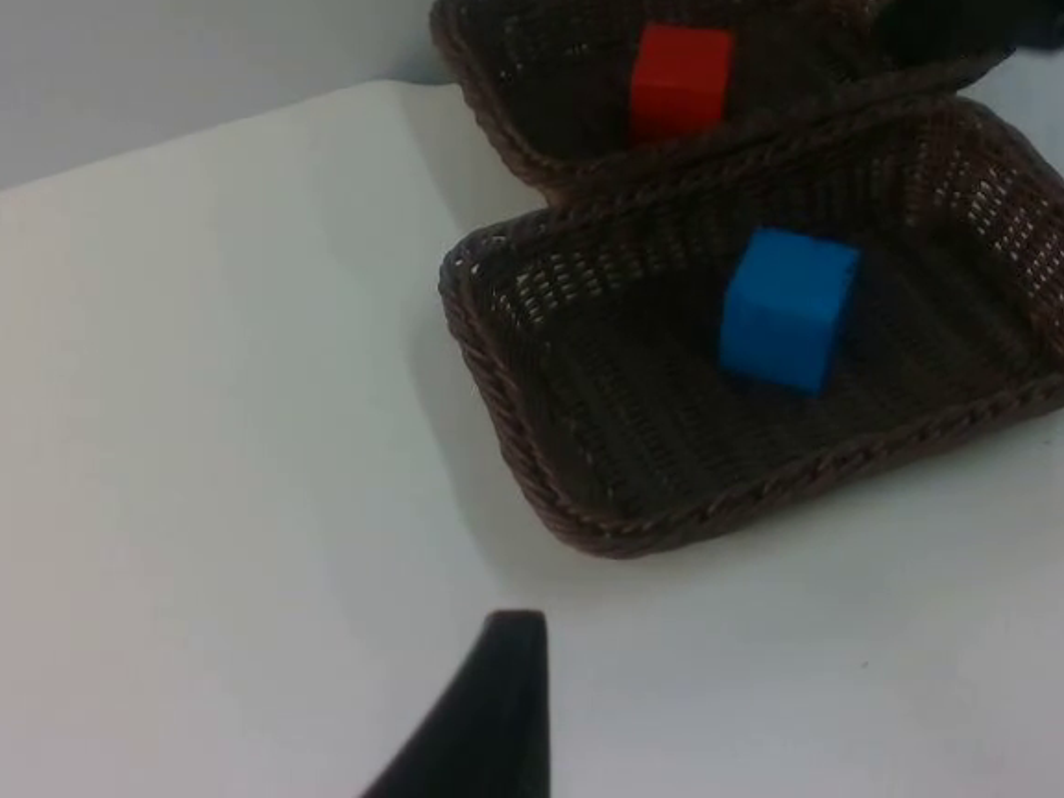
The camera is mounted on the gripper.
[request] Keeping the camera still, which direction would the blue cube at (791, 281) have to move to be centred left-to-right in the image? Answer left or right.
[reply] left
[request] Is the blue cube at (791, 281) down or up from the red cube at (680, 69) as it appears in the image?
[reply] down
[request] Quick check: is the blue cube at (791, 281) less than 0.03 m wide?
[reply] nope
